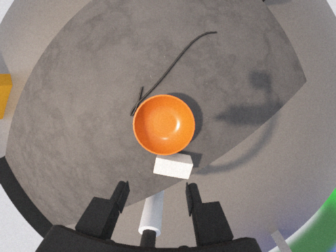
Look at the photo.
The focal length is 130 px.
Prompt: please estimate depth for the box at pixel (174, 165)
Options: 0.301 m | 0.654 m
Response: 0.301 m

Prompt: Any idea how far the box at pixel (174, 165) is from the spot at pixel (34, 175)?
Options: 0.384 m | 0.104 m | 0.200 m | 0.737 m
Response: 0.737 m

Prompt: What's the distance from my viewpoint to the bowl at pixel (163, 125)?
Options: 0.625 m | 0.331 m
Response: 0.331 m

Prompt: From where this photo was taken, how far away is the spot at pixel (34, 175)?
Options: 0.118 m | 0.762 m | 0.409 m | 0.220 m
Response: 0.409 m

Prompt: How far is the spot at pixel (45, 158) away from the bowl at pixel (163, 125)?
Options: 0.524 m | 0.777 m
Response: 0.524 m

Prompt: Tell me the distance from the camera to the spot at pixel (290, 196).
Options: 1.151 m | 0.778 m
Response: 1.151 m

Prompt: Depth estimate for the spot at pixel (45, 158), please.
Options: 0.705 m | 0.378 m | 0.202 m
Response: 0.378 m

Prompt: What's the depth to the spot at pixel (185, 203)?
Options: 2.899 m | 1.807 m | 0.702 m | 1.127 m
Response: 1.127 m

